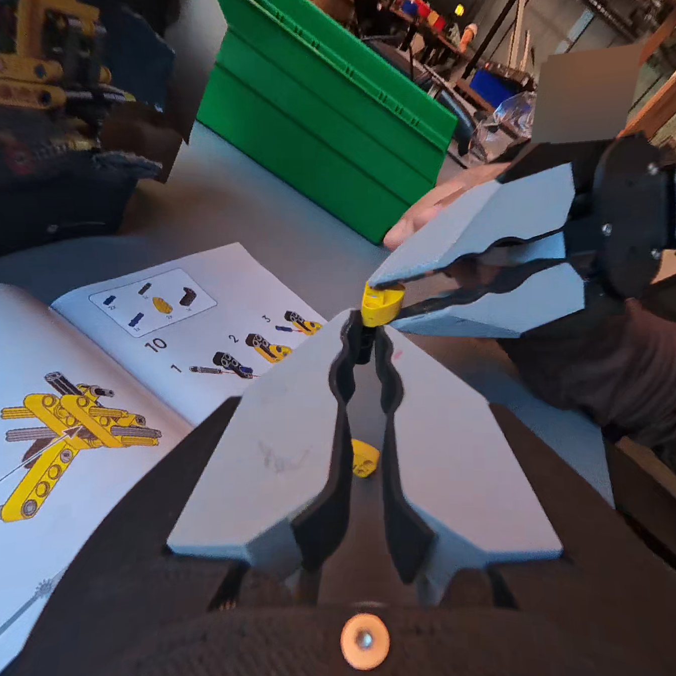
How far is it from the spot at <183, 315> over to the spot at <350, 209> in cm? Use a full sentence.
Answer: The real-world distance between the spot at <183, 315> and the spot at <350, 209> is approximately 21.1 centimetres.
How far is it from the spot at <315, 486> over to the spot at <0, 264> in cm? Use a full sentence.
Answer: The real-world distance between the spot at <315, 486> and the spot at <0, 264> is approximately 18.9 centimetres.
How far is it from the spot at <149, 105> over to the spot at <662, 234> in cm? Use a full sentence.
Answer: The real-world distance between the spot at <149, 105> and the spot at <662, 234> is approximately 24.2 centimetres.
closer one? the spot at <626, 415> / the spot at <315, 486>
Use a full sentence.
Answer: Looking at the spot at <626, 415> and the spot at <315, 486>, the camera sits closer to the spot at <315, 486>.
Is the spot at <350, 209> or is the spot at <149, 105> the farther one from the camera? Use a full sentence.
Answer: Between the spot at <350, 209> and the spot at <149, 105>, the greater distance from the camera belongs to the spot at <350, 209>.
